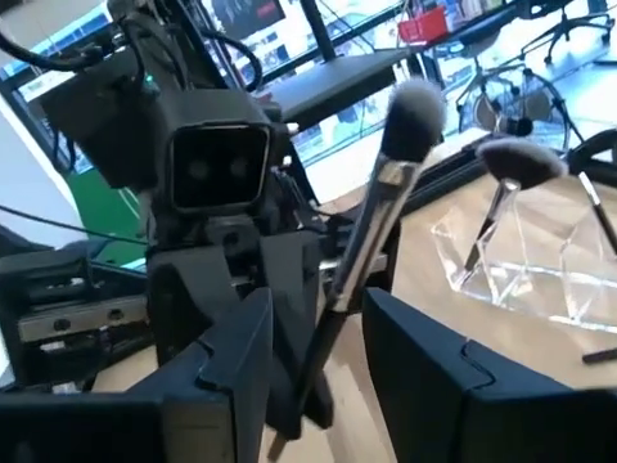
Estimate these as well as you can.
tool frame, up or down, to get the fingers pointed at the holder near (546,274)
down
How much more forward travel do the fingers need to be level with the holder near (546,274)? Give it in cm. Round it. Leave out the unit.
27
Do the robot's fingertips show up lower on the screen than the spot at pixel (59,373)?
no
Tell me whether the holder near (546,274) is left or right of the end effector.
right
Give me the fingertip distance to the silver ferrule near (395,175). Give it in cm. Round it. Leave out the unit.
5
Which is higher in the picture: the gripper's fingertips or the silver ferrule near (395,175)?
the silver ferrule near (395,175)
